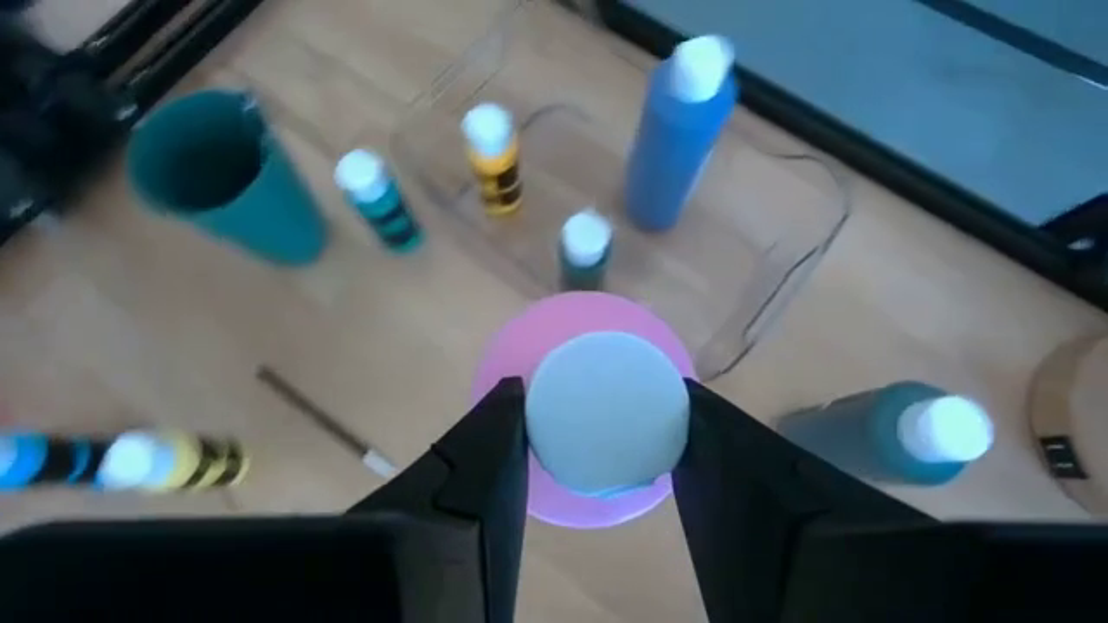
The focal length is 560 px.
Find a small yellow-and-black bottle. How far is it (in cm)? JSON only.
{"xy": [494, 160], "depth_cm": 37.1}
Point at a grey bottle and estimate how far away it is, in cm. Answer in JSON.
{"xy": [901, 438], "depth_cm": 25.8}
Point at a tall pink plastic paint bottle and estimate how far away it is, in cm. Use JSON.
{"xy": [592, 435], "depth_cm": 8.7}
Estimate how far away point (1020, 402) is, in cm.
39.9
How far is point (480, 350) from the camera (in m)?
0.417
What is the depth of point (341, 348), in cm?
41.9
